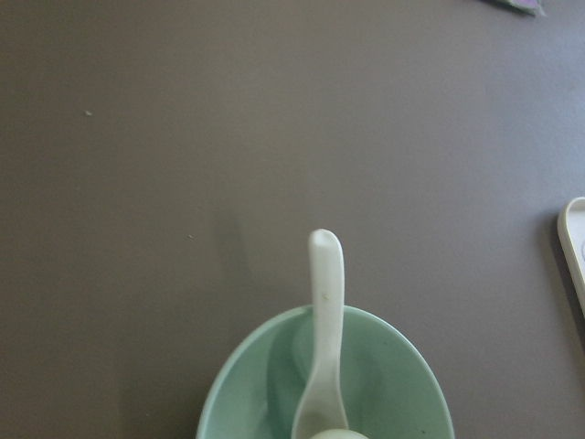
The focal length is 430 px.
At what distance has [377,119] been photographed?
0.352m

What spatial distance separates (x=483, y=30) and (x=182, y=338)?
0.418 metres

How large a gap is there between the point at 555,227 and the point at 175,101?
33.6 cm

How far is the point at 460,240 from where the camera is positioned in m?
0.337

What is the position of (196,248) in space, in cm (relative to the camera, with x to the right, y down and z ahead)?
(-6.1, 1.7, 26.8)

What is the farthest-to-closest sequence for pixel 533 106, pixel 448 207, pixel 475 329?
1. pixel 533 106
2. pixel 448 207
3. pixel 475 329

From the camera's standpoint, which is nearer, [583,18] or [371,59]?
[371,59]

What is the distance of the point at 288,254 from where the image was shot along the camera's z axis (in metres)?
0.287

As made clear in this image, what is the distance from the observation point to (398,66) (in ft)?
1.243

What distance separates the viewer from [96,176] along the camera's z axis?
263 millimetres

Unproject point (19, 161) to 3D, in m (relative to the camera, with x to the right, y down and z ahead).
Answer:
(-0.163, -0.036, 0.253)

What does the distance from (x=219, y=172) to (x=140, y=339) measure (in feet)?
0.388

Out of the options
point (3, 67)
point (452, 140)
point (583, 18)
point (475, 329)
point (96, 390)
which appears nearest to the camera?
point (96, 390)

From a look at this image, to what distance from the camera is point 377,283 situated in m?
0.301

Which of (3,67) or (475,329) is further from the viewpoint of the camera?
(475,329)

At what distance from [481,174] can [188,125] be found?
0.248m

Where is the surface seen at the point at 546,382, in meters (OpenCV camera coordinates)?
(0.191, 0.121, 0.319)

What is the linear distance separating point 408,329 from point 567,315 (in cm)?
15.3

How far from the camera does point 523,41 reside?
453mm

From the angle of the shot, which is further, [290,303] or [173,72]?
[173,72]

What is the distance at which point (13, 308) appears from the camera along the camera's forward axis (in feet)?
0.746

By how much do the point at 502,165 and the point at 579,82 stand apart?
17.9cm

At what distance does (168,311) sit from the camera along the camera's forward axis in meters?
0.250
